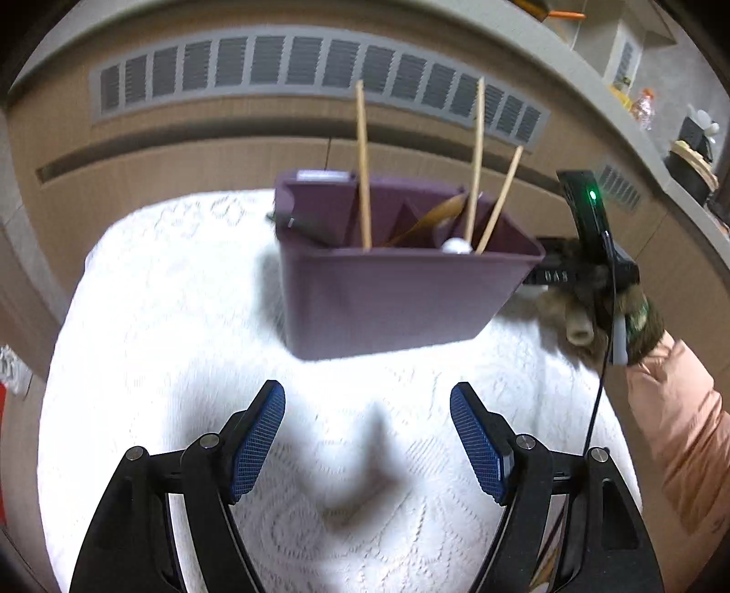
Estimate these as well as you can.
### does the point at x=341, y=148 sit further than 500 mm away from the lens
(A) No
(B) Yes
A

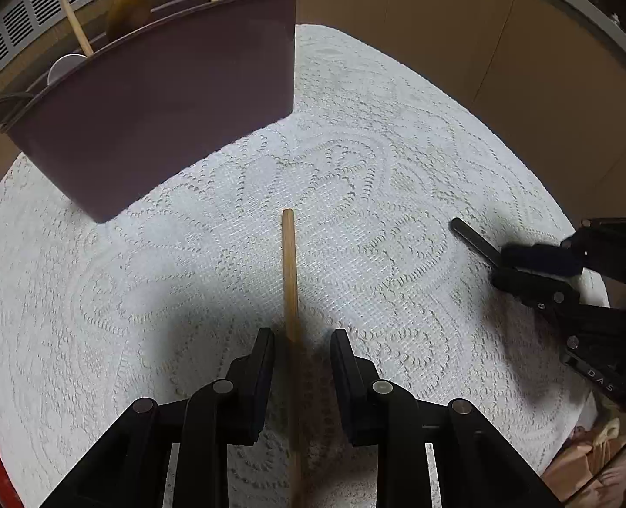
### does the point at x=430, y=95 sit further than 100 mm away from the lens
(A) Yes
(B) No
A

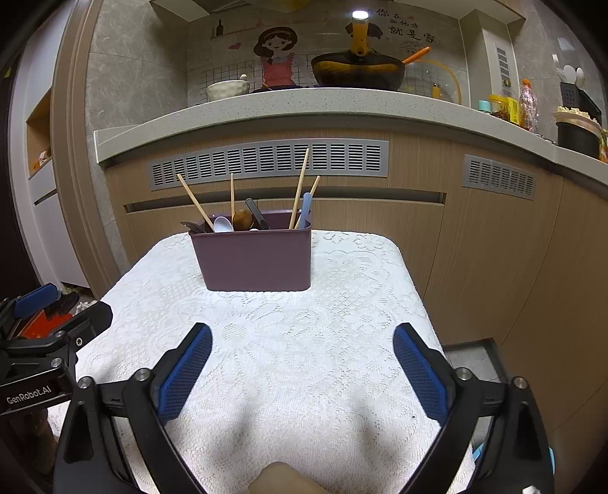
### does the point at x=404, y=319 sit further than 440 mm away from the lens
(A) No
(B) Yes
A

